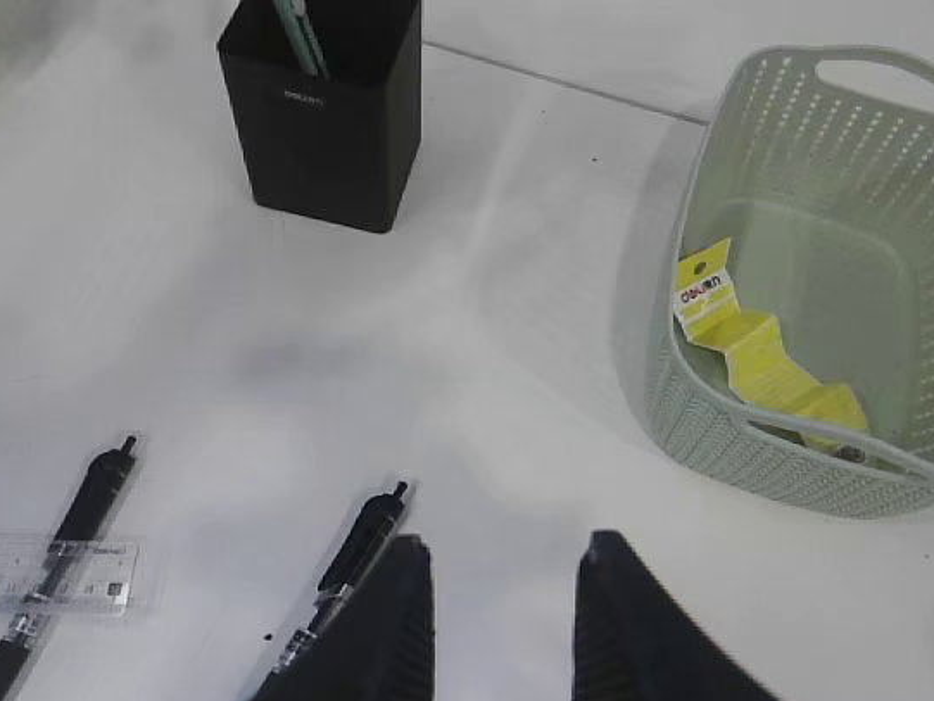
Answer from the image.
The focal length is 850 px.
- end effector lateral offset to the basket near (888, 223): 21.9 cm right
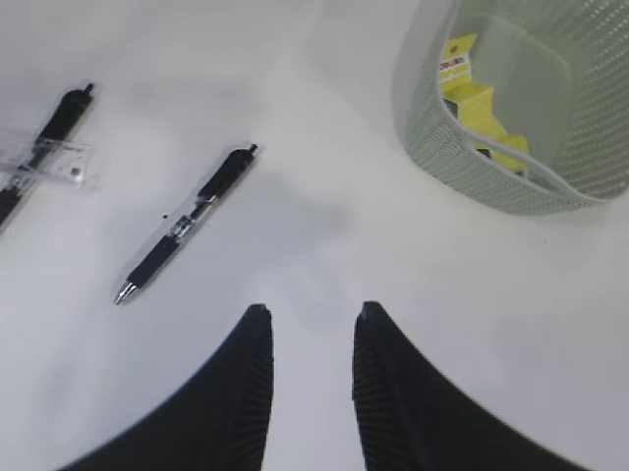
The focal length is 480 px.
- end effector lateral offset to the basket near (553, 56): 22.8 cm right
